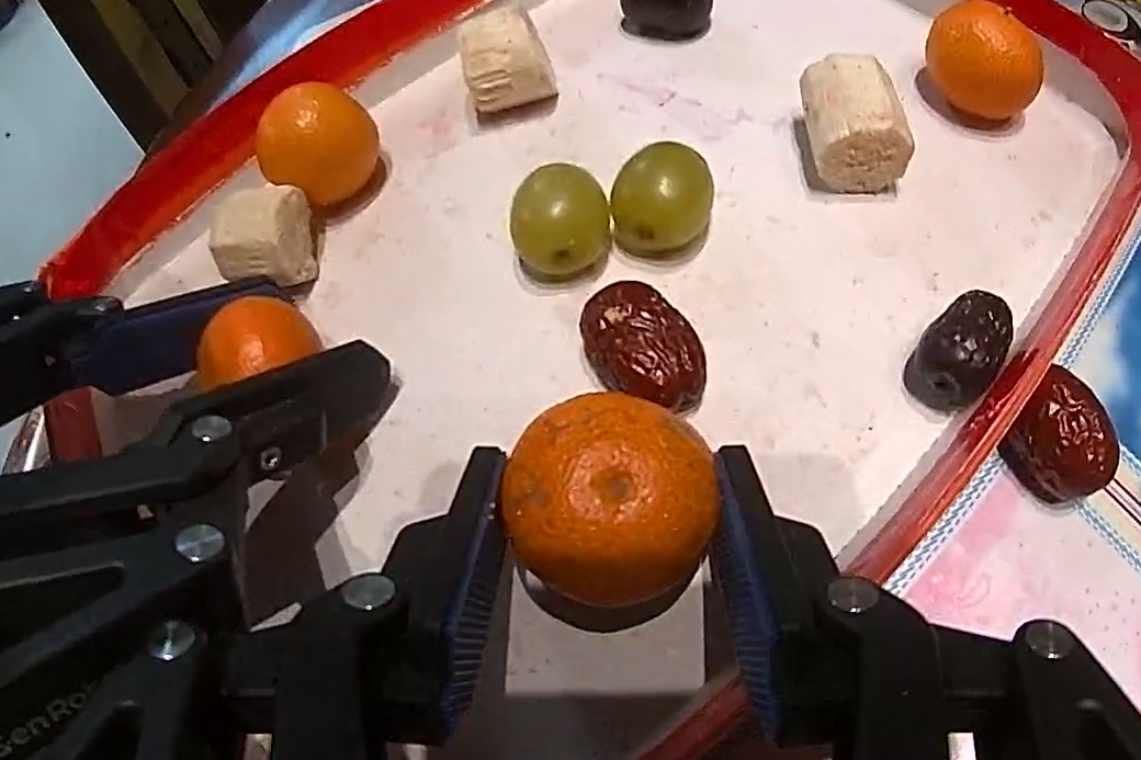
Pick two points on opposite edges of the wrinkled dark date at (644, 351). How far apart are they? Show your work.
Real size ~ 3.0 cm
Edges: (590, 297), (695, 402)
Size in the image = sqrt((695 - 590)**2 + (402 - 297)**2) = 148 px
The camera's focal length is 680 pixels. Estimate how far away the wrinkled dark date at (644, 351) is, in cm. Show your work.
Distance from the camera = focal length * real size / size in the image = 680 * 3.0 / 148 = 13.8 cm
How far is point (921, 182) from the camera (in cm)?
16.5
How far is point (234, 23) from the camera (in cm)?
102.4
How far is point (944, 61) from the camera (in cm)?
16.5
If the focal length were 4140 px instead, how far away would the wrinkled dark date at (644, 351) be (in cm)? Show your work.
Distance from the camera = focal length * real size / size in the image = 4140 * 3.0 / 148 = 83.9 cm
